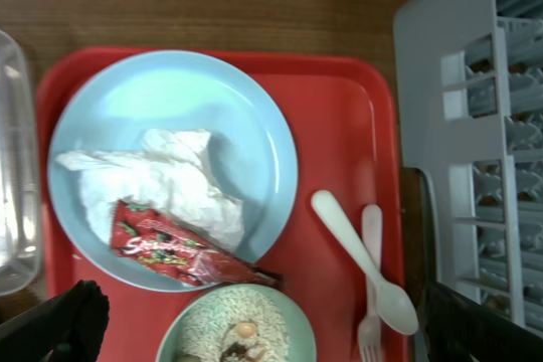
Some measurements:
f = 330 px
nearer of the pale green bowl at (237,327) and the white napkin at (158,181): the white napkin
the light blue plate at (241,111) or the red wrapper at (177,246) farther away: the light blue plate
length (the red wrapper at (177,246)): 11 centimeters
